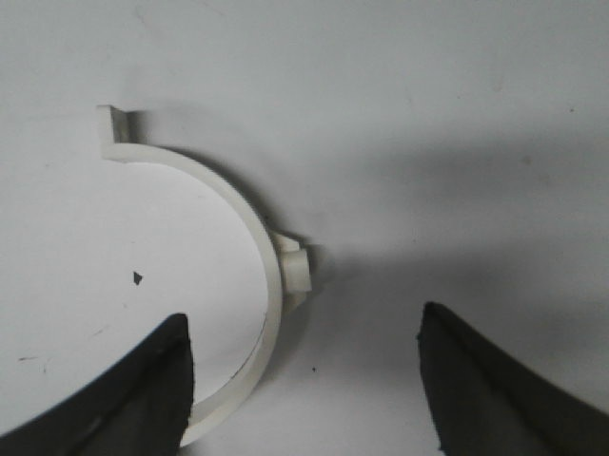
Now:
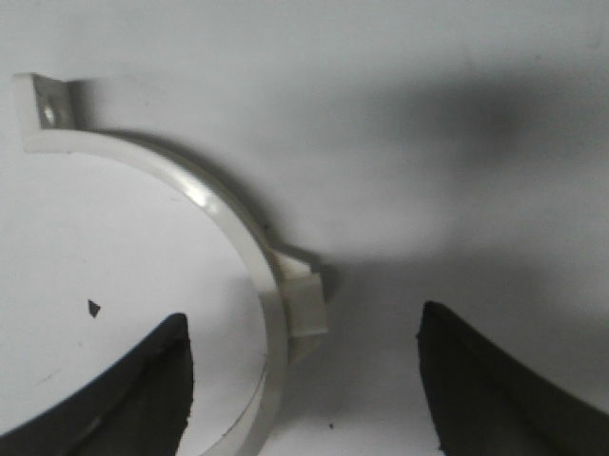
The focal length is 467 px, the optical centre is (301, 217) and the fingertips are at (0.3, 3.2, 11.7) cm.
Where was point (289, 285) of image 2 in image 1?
[284, 256]
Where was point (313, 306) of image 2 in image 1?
[301, 272]
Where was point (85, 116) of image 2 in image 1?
[139, 136]
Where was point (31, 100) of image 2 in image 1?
[108, 123]
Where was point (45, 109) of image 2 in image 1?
[116, 130]
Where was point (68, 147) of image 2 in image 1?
[134, 156]
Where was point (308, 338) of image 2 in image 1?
[297, 294]
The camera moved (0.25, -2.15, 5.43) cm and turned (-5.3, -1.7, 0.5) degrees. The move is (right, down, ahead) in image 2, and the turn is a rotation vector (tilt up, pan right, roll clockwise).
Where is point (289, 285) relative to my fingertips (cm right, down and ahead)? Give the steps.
Same point in image 1: (284, 256)
Lens distortion: small
Corrected for the turn = (284, 256) rotated by (5.3, 1.7, -0.5) degrees = (298, 213)
Parallax in y = 213 - 285 = -72 px
Pixels from centre = 213 - 217 = -4 px
Depth = (focal length * move down - pixels from centre * move ahead) / parallax = (467 * (-2.15) - (-4) * 5.43) / (-72) = (-1004.05 - (-21.72)) / (-72) = -982.33 / (-72) = 13.6 cm
Right of the camera = (x - centre x) * depth / focal length = (289 - 301) * 13.6 / 467 = -0.3 cm
Down from the camera = (y - centre y) * depth / focal length = (285 - 217) * 13.6 / 467 = 2.0 cm
From the fingertips = (right, down, depth) - fingertips = (-0.3, 2.0, 13.6) - (0.3, 3.2, 11.7) = (-0.6, -1.2, 1.9) cm
If I closed now, would that point be between the fingertips? no
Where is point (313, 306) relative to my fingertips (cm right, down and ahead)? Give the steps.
Same point in image 1: (301, 272)
Lens distortion: small
Corrected for the turn = (301, 272) rotated by (5.3, 1.7, -0.5) degrees = (315, 229)
Parallax in y = 229 - 306 = -77 px
Pixels from centre = 229 - 217 = 12 px
Depth = (focal length * move down - pixels from centre * move ahead) / parallax = (467 * (-2.15) - 12 * 5.43) / (-77) = (-1004.05 - 65.16) / (-77) = -1069.21 / (-77) = 13.9 cm
Right of the camera = (x - centre x) * depth / focal length = (313 - 301) * 13.9 / 467 = 0.4 cm
Down from the camera = (y - centre y) * depth / focal length = (306 - 217) * 13.9 / 467 = 2.6 cm
From the fingertips = (right, down, depth) - fingertips = (0.4, 2.6, 13.9) - (0.3, 3.2, 11.7) = (0.1, -0.6, 2.2) cm
If I closed now, would that point be between the fingertips? no
